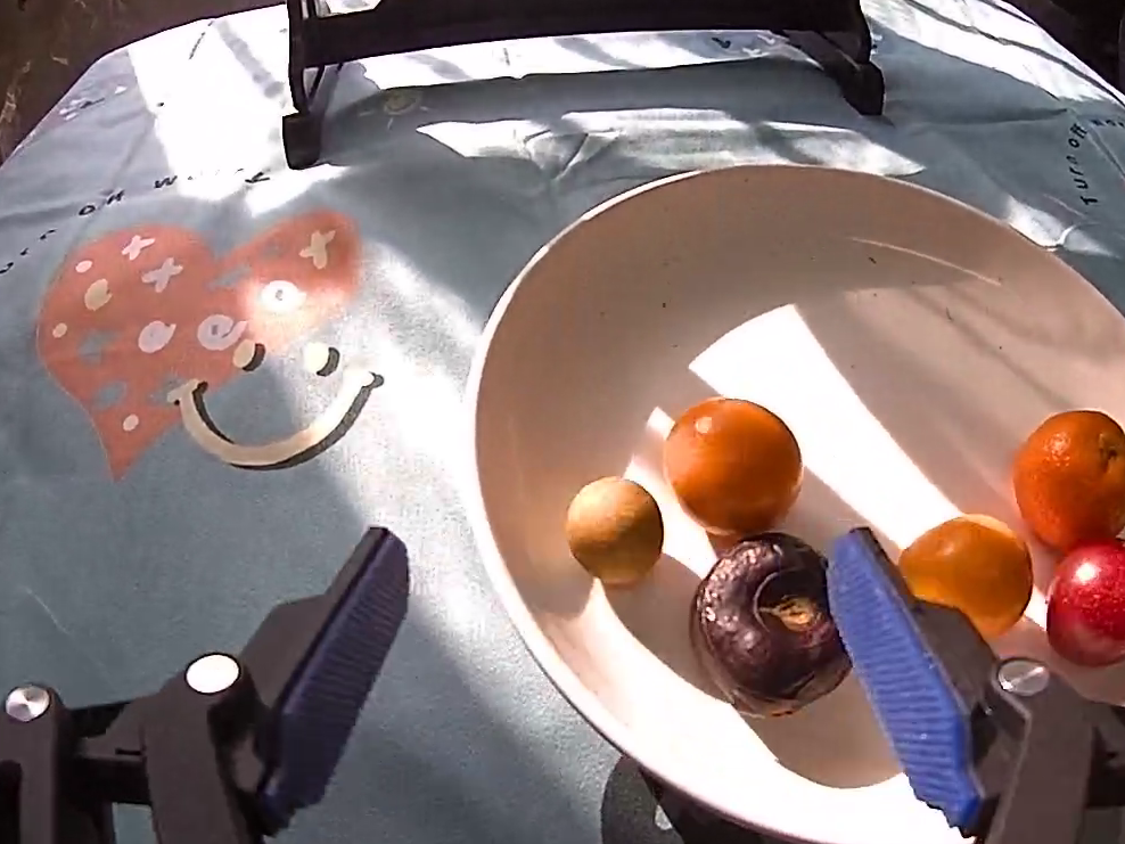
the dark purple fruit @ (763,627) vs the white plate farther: the white plate
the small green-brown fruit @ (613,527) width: 2.7 cm
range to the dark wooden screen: 39.4 cm
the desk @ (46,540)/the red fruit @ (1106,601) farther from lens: the desk
